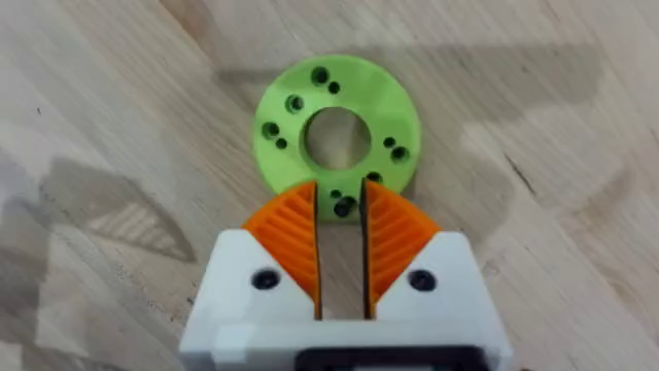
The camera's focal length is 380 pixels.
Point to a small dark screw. column 343, row 206
